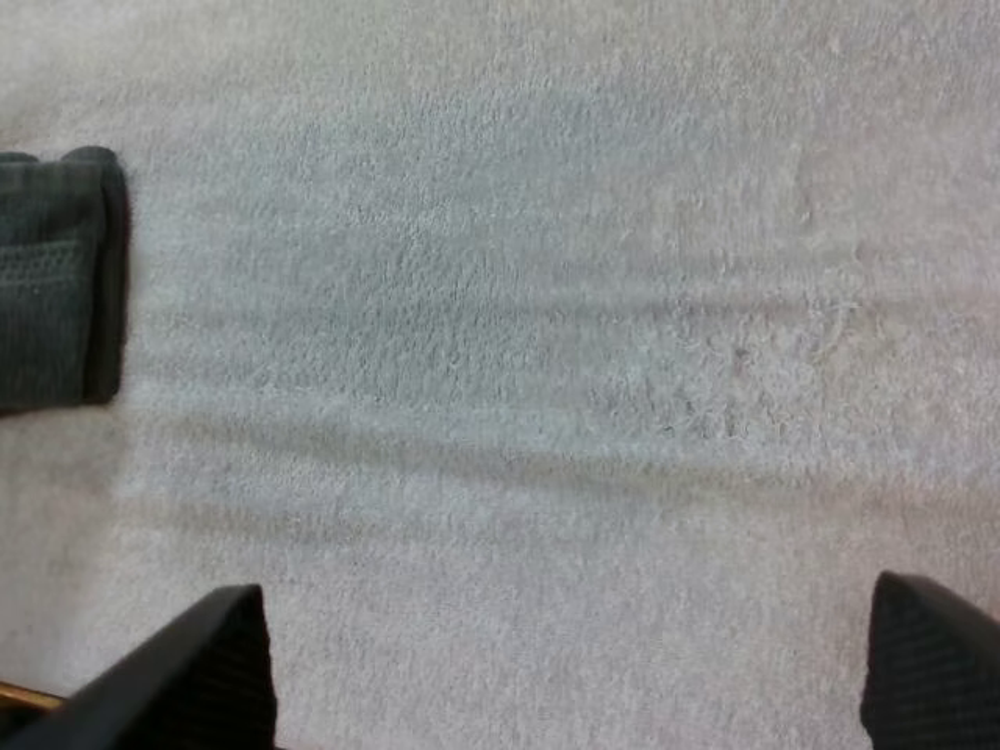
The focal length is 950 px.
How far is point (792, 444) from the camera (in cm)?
36.0
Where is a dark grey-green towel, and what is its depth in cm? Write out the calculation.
Pixel: (64, 211)
Opposite edges: (63, 158), (63, 405)
Span in pixels = 405 − 158 = 247 px
Actual span ≈ 14.7 cm
Distance = focal length × actual span / span in pixels = 950 × 14.7 / 247 = 56.5 cm
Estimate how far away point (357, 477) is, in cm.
44.9
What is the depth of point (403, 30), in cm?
49.5
